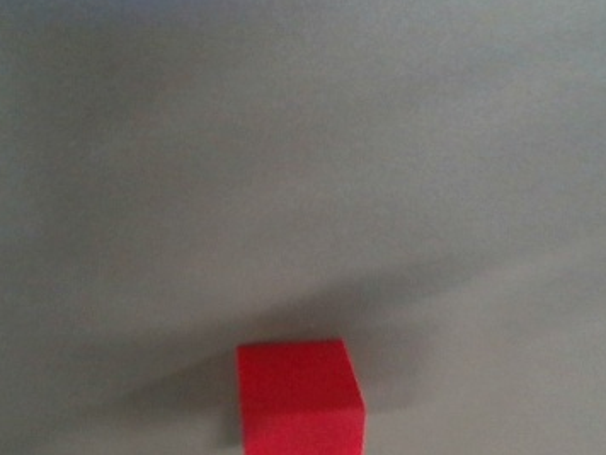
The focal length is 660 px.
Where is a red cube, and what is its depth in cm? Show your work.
Location: (303, 413)
Opposite edges: (244, 425), (365, 416)
Span in the image = sqrt((365 - 244)**2 + (425 - 416)**2) = 121 px
Real span ~ 3.3 cm
Depth = focal length * real span / span in the image = 660 * 3.3 / 121 = 18.0 cm
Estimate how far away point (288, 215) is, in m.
0.19
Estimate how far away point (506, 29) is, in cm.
16.7
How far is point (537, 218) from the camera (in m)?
0.20
